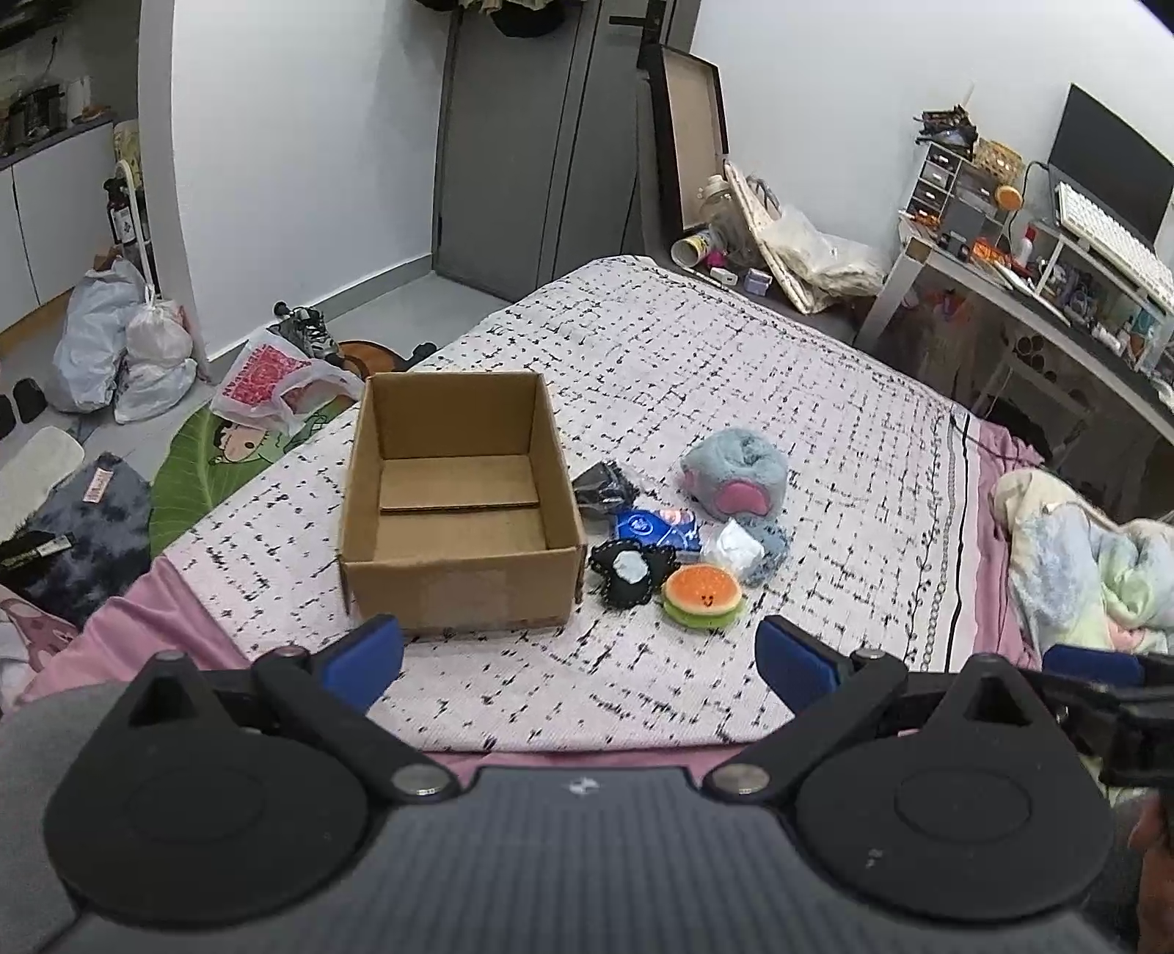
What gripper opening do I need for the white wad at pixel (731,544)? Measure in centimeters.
4.0 cm.
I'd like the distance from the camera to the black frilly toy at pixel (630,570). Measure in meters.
0.414 m.
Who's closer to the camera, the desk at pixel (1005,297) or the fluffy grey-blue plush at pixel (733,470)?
The fluffy grey-blue plush.
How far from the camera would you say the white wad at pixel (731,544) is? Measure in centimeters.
42.1 cm.
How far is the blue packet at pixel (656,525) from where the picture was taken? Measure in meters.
0.455 m.
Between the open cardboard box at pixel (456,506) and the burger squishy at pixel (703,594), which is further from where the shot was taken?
The open cardboard box.
